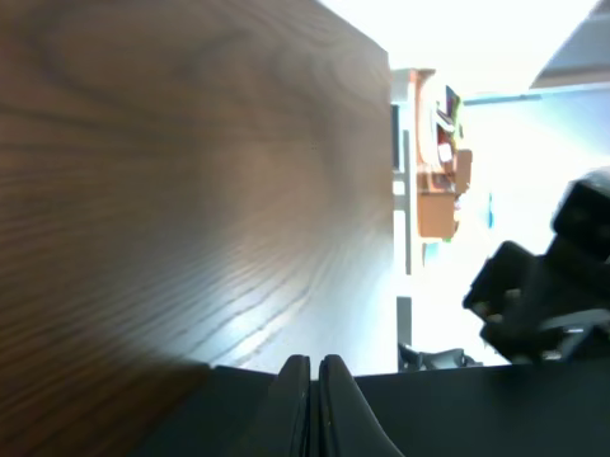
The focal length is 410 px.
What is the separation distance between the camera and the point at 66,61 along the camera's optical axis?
20.3 centimetres

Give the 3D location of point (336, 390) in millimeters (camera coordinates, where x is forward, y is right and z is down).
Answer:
(73, 6, 29)

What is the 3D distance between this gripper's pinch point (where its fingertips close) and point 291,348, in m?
0.372

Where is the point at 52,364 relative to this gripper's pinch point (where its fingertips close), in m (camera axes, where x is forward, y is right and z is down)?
(0.104, -0.123, 0.032)

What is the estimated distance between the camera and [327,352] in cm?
55.9

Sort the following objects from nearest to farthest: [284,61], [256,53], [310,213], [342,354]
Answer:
[256,53], [284,61], [310,213], [342,354]

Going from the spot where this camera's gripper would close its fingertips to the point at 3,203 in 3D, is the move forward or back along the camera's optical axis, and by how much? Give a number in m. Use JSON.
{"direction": "forward", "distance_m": 0.082}

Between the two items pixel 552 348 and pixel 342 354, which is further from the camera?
pixel 342 354

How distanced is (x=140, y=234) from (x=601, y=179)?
282 mm

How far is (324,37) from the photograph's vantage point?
1.715ft

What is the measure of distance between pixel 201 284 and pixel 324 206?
0.262 metres

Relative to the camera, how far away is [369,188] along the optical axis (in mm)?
739

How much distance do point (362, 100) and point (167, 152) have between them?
490 millimetres

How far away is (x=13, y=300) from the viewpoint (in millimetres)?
182

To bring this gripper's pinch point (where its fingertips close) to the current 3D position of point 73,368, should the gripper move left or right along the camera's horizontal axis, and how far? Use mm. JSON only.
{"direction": "left", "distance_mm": 118}

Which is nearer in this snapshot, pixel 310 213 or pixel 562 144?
pixel 310 213

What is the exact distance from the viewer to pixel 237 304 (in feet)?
1.149

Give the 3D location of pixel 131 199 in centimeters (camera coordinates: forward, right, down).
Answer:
(24.3, -10.2, -1.7)

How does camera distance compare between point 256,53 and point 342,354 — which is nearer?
point 256,53

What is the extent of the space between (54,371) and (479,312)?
0.267 m

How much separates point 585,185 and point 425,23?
575mm

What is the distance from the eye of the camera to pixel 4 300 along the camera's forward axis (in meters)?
0.179

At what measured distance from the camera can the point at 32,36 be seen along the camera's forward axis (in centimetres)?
18.7

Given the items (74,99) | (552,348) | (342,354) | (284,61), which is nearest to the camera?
(74,99)

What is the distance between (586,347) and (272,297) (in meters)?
0.260

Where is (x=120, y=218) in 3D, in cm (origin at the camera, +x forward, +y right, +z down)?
(23.5, -10.5, -0.5)

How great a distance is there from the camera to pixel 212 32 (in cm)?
31.0
